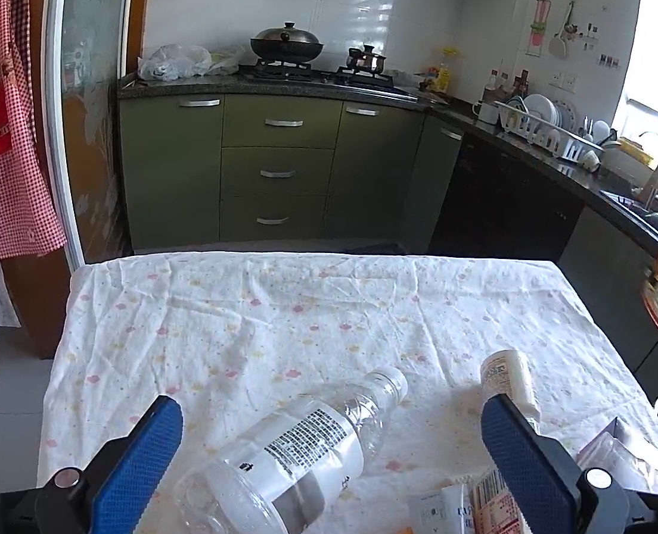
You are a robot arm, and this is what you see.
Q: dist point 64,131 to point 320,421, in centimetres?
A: Around 91.0 centimetres
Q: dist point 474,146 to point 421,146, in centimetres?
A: Around 35.7 centimetres
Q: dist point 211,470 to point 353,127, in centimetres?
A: Around 149.4 centimetres
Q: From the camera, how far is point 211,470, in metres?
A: Around 0.143 metres
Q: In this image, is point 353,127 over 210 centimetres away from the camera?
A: Nope
